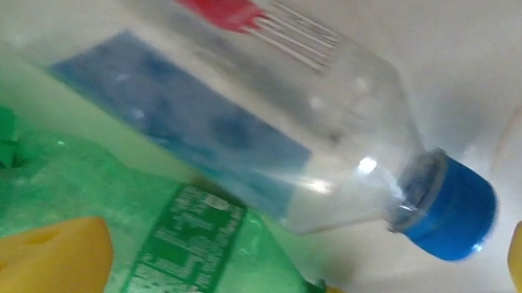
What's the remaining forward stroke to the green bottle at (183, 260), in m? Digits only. 0.038
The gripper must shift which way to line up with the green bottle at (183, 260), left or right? left
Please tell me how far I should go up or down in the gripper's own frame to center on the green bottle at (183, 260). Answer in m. 0.051 down
